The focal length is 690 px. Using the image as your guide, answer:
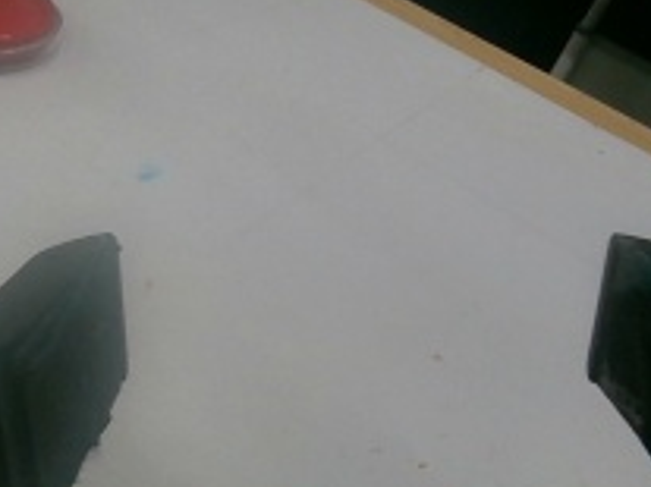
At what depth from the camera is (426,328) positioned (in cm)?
24.7

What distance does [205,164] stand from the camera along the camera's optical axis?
0.926 ft

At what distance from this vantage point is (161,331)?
0.689ft

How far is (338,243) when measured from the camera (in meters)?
0.27

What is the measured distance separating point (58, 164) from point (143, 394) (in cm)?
10.8

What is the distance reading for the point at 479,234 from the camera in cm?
30.4

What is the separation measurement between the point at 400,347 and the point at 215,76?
0.18 meters

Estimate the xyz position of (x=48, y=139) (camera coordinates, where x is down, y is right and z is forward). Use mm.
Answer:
(-41, -108, 264)

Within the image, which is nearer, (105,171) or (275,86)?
(105,171)

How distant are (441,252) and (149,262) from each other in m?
0.12

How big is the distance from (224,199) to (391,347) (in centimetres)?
8.9

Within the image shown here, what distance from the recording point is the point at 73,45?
321mm

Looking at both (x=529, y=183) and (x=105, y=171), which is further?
(x=529, y=183)

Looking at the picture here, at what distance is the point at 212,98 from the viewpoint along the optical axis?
0.32 meters

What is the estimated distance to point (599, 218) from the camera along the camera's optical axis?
13.65 inches

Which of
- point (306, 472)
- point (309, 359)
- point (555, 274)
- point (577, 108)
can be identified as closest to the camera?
point (306, 472)

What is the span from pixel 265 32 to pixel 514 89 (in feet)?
0.53

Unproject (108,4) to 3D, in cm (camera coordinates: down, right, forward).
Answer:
(-12.7, -11.6, 36.3)

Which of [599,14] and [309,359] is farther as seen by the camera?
[599,14]

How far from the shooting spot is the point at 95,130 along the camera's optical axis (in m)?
0.28

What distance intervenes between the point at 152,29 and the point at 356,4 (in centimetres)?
16.5

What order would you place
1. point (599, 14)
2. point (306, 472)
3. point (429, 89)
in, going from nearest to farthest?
point (306, 472) → point (429, 89) → point (599, 14)

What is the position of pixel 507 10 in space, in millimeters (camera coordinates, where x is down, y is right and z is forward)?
(-590, 461, 1757)
